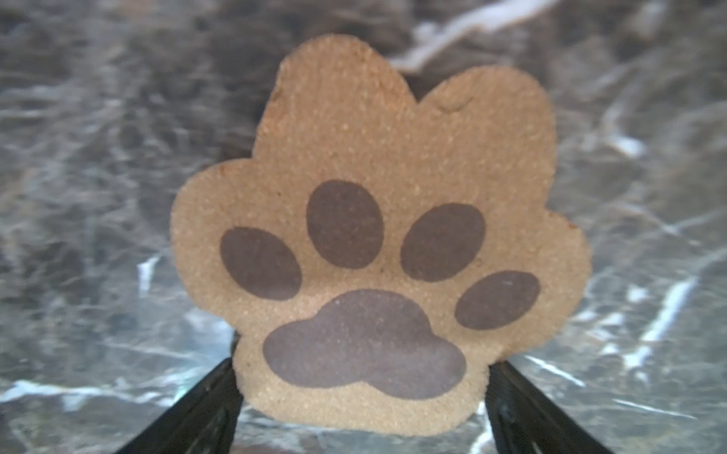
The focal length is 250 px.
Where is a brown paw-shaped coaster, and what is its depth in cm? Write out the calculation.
Location: (365, 235)
Endpoints: (175, 201), (586, 281)
Span in pixels = sqrt((586 - 175)**2 + (281 - 201)**2) = 419 px
Actual span ~ 11.4 cm
Depth = focal length * actual span / span in pixels = 250 * 11.4 / 419 = 6.8 cm
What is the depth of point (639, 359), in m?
0.094
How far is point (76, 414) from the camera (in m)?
0.108
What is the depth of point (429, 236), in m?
0.068
